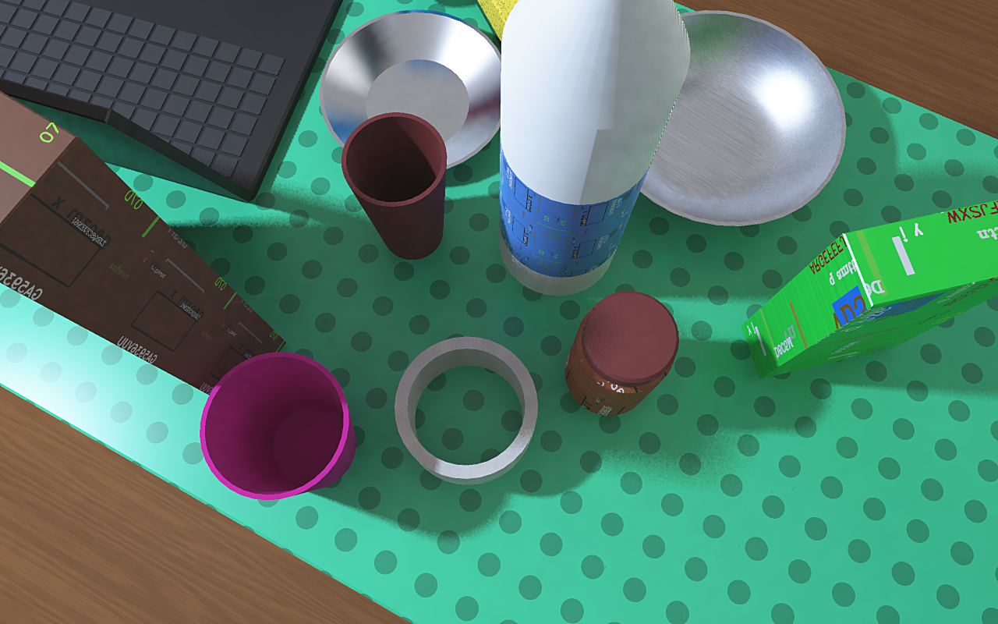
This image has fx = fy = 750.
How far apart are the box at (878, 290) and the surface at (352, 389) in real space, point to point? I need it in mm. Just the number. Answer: 342
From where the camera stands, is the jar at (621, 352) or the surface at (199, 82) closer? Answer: jar at (621, 352)
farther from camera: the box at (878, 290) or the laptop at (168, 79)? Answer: laptop
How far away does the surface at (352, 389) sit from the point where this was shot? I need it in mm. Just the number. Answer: 537
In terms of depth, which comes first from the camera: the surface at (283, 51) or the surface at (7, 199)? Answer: surface at (7, 199)
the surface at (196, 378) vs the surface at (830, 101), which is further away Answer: surface at (830, 101)
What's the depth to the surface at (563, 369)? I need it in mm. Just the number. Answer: 542
